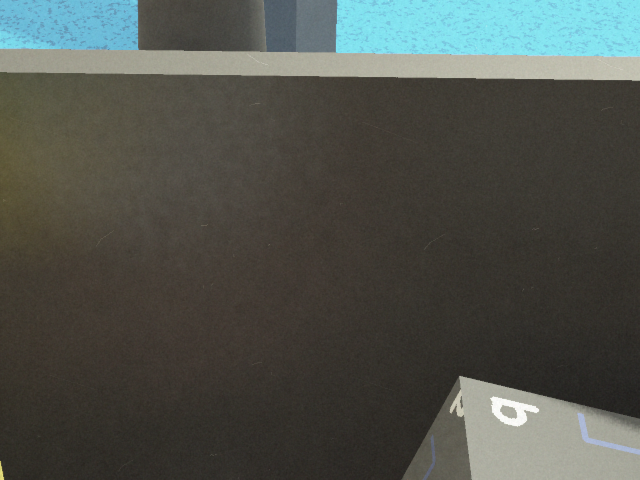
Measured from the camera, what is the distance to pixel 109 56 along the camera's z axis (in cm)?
27.8

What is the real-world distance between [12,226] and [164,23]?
62 millimetres

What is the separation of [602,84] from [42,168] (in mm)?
113

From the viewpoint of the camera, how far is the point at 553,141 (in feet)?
0.93

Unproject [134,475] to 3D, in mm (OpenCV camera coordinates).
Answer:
(-45, 57, 343)

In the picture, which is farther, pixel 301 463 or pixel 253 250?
pixel 301 463

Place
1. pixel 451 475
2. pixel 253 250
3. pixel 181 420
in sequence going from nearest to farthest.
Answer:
pixel 451 475, pixel 253 250, pixel 181 420

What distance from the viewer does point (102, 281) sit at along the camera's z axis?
0.30 meters

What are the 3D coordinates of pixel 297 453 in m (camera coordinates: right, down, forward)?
(-0.005, 0.051, 0.338)

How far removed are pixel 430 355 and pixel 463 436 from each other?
5.4 centimetres

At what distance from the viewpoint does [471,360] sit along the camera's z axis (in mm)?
320

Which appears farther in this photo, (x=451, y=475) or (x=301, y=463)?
(x=301, y=463)

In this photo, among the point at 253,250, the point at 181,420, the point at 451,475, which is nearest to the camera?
the point at 451,475

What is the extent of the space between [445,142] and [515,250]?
32mm

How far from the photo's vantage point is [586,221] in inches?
11.65

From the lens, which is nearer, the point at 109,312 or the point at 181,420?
the point at 109,312

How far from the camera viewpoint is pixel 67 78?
27.3 centimetres

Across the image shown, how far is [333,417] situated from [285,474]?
2.3 centimetres

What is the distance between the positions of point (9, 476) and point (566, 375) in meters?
0.14

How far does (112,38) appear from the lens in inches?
77.56

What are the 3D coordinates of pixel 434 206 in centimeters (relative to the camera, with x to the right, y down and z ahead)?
(2.4, -0.7, 29.3)

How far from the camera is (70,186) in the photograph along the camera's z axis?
28.9 cm

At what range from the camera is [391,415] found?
33.1 cm
